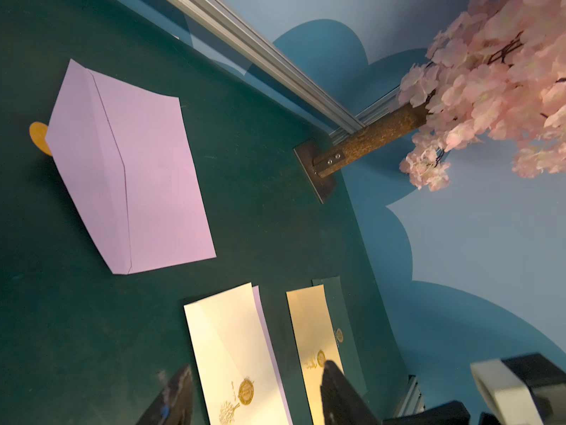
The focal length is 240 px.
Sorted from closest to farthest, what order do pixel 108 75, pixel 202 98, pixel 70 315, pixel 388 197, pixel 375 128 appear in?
pixel 70 315 < pixel 108 75 < pixel 202 98 < pixel 375 128 < pixel 388 197

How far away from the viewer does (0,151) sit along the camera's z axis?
0.169m

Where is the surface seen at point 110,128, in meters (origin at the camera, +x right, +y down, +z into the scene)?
(-0.187, -0.085, 0.245)

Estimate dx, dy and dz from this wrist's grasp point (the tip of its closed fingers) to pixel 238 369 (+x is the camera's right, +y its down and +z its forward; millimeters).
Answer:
(-43, 117, 175)

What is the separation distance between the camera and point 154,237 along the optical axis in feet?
0.791

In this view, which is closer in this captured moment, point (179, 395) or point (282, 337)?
point (179, 395)

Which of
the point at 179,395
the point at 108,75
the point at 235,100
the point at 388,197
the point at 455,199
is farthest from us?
the point at 388,197

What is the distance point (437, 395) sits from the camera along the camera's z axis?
65.8cm

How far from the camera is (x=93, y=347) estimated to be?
0.562 ft

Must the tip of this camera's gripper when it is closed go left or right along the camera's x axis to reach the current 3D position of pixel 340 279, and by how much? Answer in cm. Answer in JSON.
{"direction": "right", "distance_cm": 13.5}

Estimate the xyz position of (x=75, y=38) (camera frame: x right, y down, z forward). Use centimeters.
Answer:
(-22.7, -17.7, 25.0)

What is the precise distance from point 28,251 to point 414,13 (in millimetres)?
678

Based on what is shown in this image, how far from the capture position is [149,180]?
0.849 feet

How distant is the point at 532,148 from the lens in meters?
0.414

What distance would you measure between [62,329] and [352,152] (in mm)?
555

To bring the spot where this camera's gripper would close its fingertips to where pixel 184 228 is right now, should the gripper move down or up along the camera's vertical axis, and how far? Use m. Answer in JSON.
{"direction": "up", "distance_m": 0.038}

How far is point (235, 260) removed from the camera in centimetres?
31.9

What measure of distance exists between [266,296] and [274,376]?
0.098 m

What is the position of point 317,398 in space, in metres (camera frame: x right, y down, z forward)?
(0.051, 0.268, 0.355)

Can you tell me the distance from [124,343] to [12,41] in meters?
0.276

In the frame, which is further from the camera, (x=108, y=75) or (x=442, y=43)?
(x=442, y=43)

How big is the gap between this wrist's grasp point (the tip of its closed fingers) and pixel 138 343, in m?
0.172

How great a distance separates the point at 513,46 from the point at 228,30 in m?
0.387

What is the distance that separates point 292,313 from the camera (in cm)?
37.5

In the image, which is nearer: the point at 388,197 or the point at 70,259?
the point at 70,259

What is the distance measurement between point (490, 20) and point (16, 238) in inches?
23.63

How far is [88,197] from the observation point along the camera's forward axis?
198 millimetres
